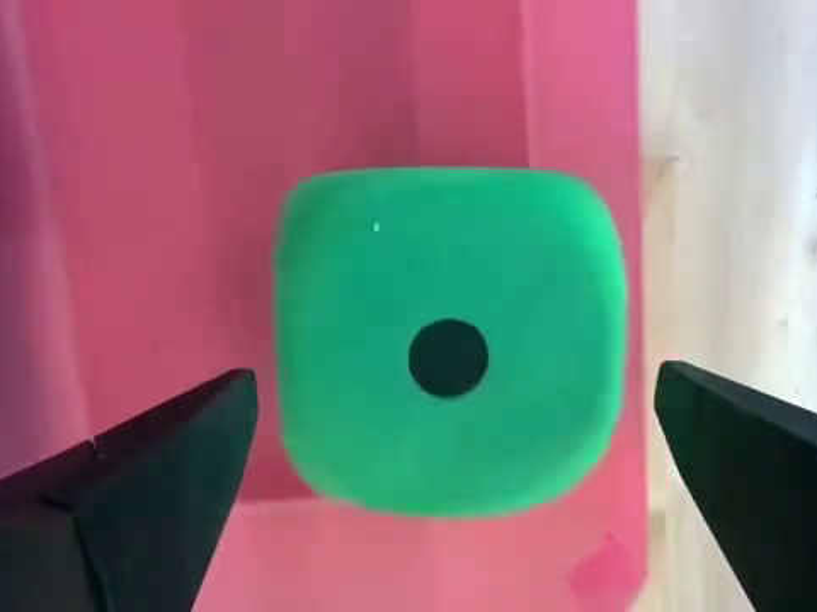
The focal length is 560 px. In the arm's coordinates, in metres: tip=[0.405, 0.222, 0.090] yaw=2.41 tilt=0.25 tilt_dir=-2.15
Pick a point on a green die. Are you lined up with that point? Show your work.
Green die: pixel (450, 359)
Spot straight below the gripper: (468, 385)
Offset right in the picture ≈ -0.004 m
Offset up in the picture ≈ 0.006 m
Picture right, in the arm's axes = (cos(yaw), sin(yaw)) = (cos(2.41), sin(2.41)) = (-0.744, 0.668)
Picture up, in the arm's axes = (-sin(yaw), cos(yaw)) = (-0.668, -0.744)
Move = offset right · picture right + offset up · picture up = -0.004 · (-0.744, 0.668) + 0.006 · (-0.668, -0.744) = (-0.001, -0.007) m
New position = tip + move = (0.405, 0.222) + (-0.001, -0.007) = (0.404, 0.215) m
Distance to move = √((-0.001)² + (-0.007)²) = 0.007 m
Lined up (within 0.02 m)? 0.007 < 0.02, so yes
